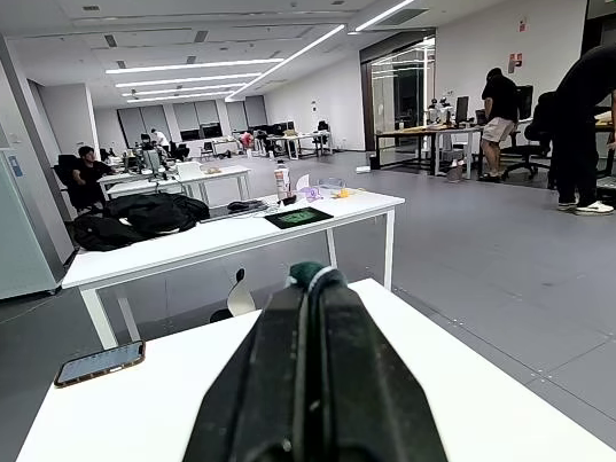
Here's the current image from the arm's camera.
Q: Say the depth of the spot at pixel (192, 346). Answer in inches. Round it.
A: Roughly 26 inches.
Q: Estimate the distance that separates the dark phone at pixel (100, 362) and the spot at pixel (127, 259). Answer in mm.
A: I'd say 529 millimetres.
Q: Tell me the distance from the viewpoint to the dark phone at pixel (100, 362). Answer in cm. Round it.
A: Estimated at 64 centimetres.
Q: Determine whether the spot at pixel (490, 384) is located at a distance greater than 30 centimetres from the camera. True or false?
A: True
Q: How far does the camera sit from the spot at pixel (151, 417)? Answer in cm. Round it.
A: 50 centimetres, roughly.
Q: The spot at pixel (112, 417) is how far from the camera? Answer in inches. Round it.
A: I'd estimate 20 inches.
